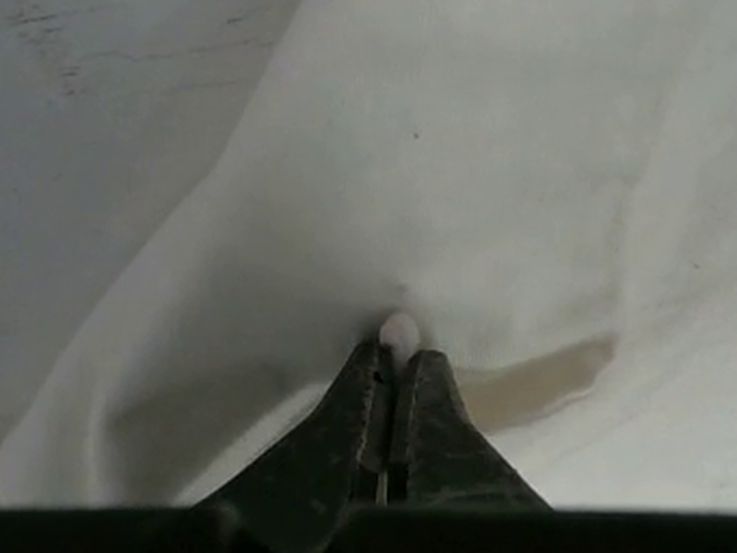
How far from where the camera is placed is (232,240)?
0.422 ft

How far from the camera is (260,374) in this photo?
0.488ft

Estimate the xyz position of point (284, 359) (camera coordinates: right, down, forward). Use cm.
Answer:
(-1.4, 1.4, 14.8)

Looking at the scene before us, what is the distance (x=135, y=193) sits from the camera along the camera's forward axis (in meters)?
0.122

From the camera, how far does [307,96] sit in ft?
0.378

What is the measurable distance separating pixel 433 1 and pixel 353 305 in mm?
54

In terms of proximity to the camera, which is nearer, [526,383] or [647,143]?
[647,143]

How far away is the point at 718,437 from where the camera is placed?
201 mm

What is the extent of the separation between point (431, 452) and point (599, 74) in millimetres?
63

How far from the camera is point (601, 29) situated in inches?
4.64

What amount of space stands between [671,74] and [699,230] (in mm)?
36

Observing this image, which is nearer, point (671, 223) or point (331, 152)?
point (331, 152)

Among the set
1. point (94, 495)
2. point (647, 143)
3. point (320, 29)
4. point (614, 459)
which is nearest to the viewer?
point (320, 29)

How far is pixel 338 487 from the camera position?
0.086 m

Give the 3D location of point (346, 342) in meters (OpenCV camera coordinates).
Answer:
(-0.003, 0.011, 0.148)

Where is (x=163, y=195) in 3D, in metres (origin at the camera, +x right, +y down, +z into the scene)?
(-0.029, -0.012, 0.123)

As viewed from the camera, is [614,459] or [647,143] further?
[614,459]

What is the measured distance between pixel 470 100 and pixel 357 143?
0.057 ft

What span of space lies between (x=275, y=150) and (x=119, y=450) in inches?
2.59

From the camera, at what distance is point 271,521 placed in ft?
0.250

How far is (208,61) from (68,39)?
1.7cm

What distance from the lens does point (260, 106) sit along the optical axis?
11.6 centimetres

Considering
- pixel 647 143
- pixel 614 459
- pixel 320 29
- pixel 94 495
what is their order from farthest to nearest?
pixel 614 459
pixel 94 495
pixel 647 143
pixel 320 29
